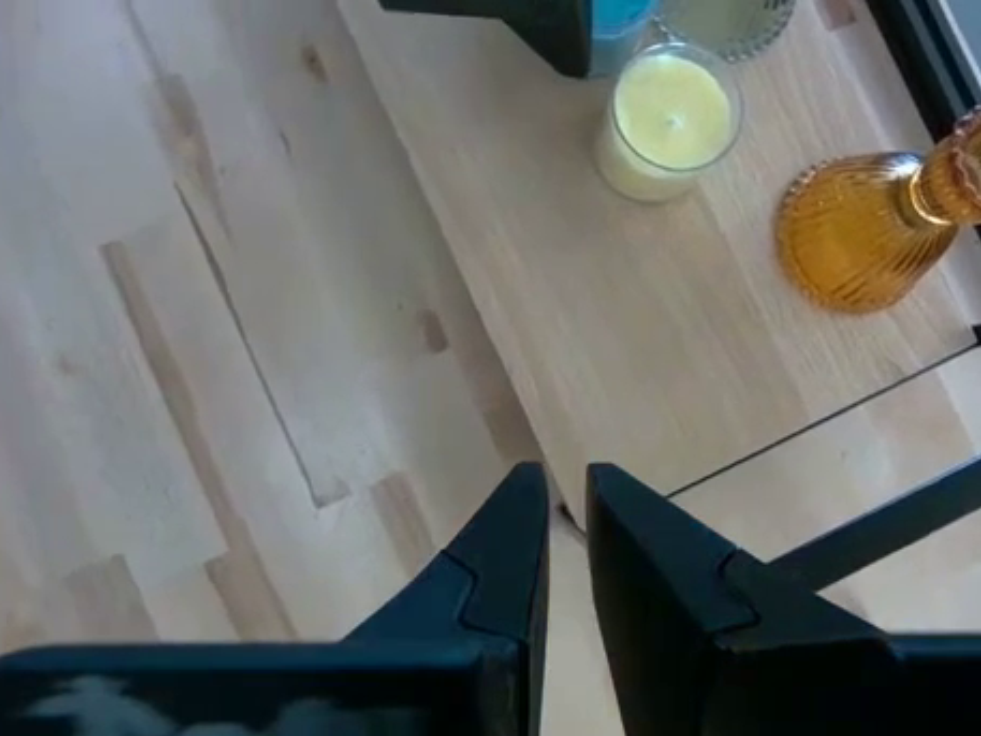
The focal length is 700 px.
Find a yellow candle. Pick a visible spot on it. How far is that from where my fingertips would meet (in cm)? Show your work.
Where the fingertips would meet: at (581, 499), depth ≈ 10.9 cm
Yellow candle: at (672, 121), depth ≈ 26.5 cm
Ahead = object depth − fingertip depth = 26.5 − 10.9 = 15.6 cm
Right of the fingertips ≈ 5.0 cm
Down from the fingertips ≈ -11.7 cm
Distance = √(ahead² + right² + down²) = √(15.6² + 5.0² + (-11.7)²) = 20.1 cm
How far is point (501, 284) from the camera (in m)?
0.292
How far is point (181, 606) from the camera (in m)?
0.316
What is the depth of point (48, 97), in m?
0.328
